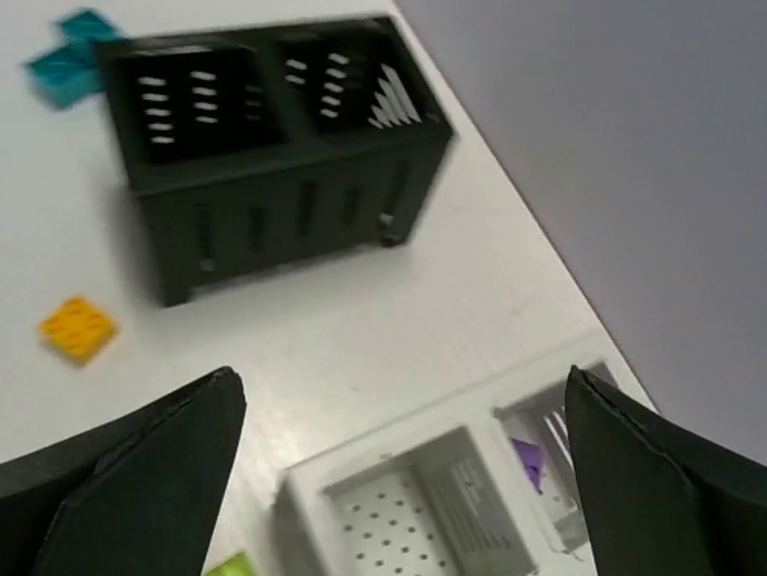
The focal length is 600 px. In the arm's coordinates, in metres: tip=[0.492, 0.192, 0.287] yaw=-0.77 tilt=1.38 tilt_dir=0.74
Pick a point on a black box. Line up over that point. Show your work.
Black box: at (277, 146)
Going straight down, the gripper lands at: (322, 490)
Gap right in the picture ≈ -0.042 m
Gap up in the picture ≈ 0.180 m
Picture right, in the arm's axes = (cos(yaw), sin(yaw)) = (cos(-0.77), sin(-0.77)) = (0.718, -0.696)
Picture up, in the arm's axes = (-sin(yaw), cos(yaw)) = (0.696, 0.718)
Move = gap right * picture right + gap up * picture up = -0.042 * (0.718, -0.696) + 0.180 * (0.696, 0.718) = (0.095, 0.158) m
New position = tip + move = (0.492, 0.192) + (0.095, 0.158) = (0.587, 0.350) m
Distance to move = sqrt(0.095^2 + 0.158^2) = 0.184 m
Lined up already (within 0.02 m)? 0.184 >= 0.02, so no
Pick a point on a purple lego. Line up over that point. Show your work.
Purple lego: at (536, 457)
Going straight down, the gripper lands at: (322, 490)
Gap right in the picture ≈ 0.154 m
Gap up in the picture ≈ 0.050 m
Picture right, in the arm's axes = (cos(yaw), sin(yaw)) = (cos(-0.77), sin(-0.77)) = (0.718, -0.696)
Picture up, in the arm's axes = (-sin(yaw), cos(yaw)) = (0.696, 0.718)
Move = gap right * picture right + gap up * picture up = 0.154 * (0.718, -0.696) + 0.050 * (0.696, 0.718) = (0.145, -0.071) m
New position = tip + move = (0.492, 0.192) + (0.145, -0.071) = (0.637, 0.121) m
Distance to move = sqrt(0.145^2 + (-0.071)^2) = 0.161 m
Lined up already (within 0.02 m)? 0.161 >= 0.02, so no
